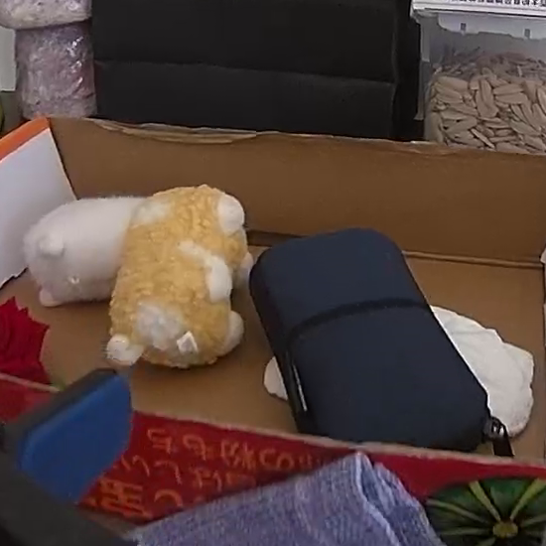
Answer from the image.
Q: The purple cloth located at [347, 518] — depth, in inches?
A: Close to 7.3 inches.
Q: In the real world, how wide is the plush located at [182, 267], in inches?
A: Around 2.2 inches across.
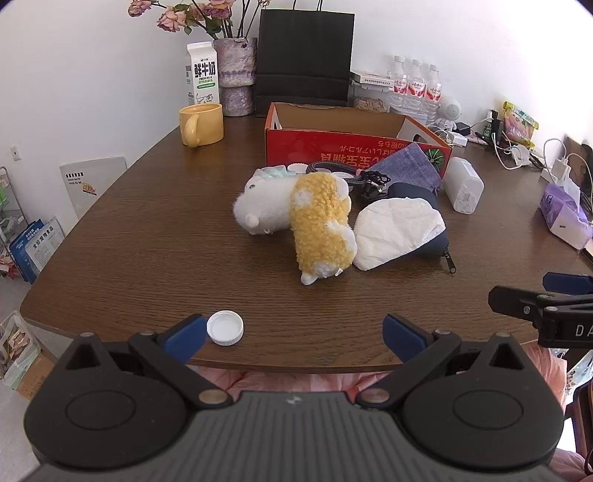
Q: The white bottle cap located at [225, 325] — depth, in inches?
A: Close to 8.5 inches.
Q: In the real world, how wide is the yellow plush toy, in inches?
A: Around 2.0 inches across.
